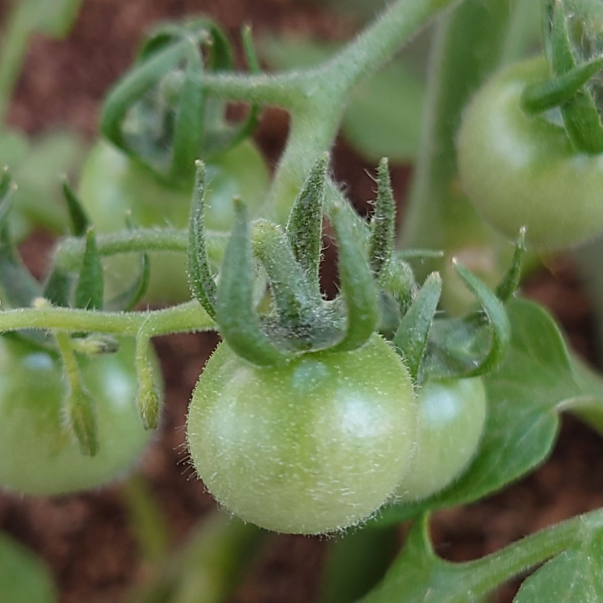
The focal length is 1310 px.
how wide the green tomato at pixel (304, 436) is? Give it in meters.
Best guess: 0.019 meters.
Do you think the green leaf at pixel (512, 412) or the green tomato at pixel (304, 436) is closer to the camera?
The green tomato is nearer.
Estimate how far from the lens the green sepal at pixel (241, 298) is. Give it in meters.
That's 0.101 meters.
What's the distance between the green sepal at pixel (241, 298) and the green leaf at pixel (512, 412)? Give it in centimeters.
It's about 5.7 centimeters.
